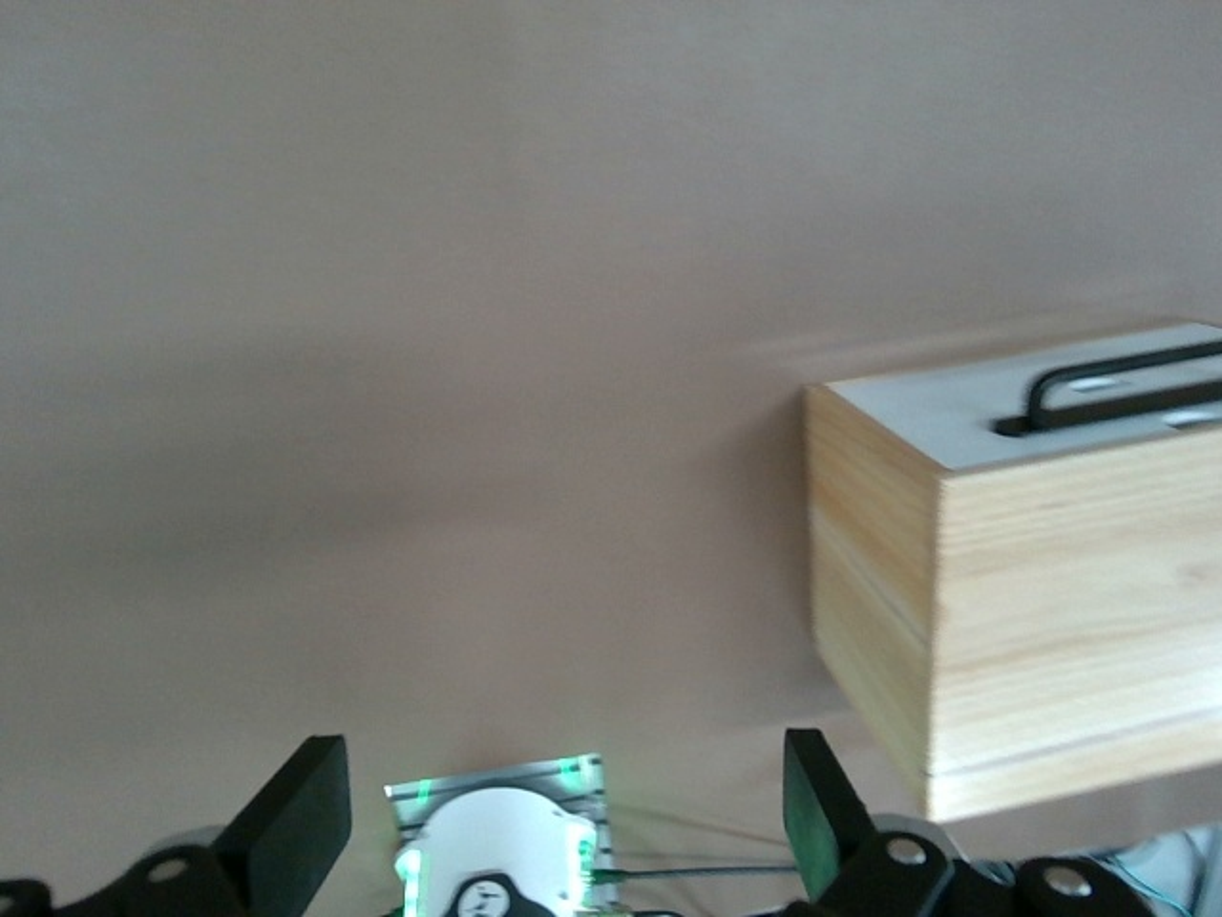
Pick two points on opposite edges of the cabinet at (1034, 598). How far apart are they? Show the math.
Real size ≈ 32.1 cm
Opposite edges: (996, 357), (1066, 795)
Apparent size = √((1066 - 996)² + (795 - 357)²) = 444 px
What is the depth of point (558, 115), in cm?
49.0
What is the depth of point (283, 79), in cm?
46.0
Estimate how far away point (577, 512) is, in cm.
60.0
